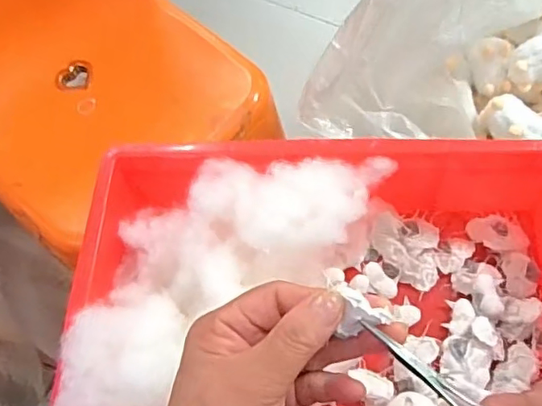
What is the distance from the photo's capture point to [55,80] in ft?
2.405

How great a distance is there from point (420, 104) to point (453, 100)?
77 mm

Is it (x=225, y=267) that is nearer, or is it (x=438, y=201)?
(x=225, y=267)

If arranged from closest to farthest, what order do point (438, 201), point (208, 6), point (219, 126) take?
point (438, 201) → point (219, 126) → point (208, 6)

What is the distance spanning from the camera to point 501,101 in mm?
801

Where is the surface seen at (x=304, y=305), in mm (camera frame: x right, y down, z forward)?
(16, 50, 269)

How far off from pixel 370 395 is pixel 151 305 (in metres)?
0.174

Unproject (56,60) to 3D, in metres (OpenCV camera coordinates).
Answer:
(-0.272, -0.181, 0.734)

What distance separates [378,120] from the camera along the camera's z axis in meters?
0.716

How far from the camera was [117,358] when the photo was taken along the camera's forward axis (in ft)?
1.194

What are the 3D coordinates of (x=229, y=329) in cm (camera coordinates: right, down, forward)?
(-2.0, 6.3, 28.0)

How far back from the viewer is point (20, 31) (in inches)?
27.70

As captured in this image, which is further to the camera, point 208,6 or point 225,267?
point 208,6

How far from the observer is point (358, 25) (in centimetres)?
64.2

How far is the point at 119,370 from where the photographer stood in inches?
14.20

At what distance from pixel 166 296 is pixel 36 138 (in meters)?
0.373

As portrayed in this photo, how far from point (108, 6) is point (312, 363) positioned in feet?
1.971

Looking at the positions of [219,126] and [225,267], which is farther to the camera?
[219,126]

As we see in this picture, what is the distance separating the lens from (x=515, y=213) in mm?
467

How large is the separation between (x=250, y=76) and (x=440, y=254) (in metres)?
0.356

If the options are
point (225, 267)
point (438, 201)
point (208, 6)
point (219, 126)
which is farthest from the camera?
point (208, 6)

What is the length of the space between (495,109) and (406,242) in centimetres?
43.9

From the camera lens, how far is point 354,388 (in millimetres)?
277
